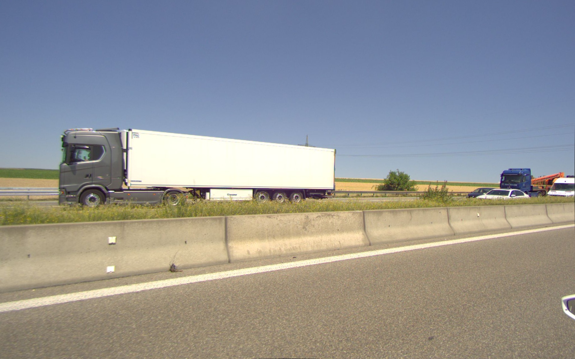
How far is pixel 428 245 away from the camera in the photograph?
700 centimetres

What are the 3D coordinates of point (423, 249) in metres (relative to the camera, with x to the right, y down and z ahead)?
(3.01, 1.47, 6.62)

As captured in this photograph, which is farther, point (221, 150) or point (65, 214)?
point (221, 150)

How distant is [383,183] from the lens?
162ft

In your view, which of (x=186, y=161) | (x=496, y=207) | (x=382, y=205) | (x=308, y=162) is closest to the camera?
(x=382, y=205)

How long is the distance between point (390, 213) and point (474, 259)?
233 cm

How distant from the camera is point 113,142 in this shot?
14.9m

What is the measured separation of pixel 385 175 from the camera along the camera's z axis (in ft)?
159

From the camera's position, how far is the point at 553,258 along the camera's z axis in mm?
6052

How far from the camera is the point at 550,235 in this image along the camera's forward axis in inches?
347

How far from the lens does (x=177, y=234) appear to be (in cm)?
503

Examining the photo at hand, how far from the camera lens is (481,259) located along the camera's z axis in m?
5.97

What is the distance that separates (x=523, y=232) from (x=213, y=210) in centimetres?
942

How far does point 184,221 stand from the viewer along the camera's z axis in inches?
203

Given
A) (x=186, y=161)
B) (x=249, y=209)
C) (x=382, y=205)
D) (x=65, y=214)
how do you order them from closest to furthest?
(x=65, y=214)
(x=249, y=209)
(x=382, y=205)
(x=186, y=161)

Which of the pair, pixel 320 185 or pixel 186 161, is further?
pixel 320 185

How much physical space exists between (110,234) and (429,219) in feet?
26.1

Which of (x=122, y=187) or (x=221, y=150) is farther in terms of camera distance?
(x=221, y=150)

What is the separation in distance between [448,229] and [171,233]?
307 inches

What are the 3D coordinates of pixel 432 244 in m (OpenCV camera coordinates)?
(3.46, 1.48, 7.15)

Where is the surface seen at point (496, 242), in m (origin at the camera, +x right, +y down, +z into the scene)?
(5.35, 1.52, 7.61)

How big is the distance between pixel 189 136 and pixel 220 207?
1121 cm

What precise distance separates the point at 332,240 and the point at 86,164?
1348 centimetres
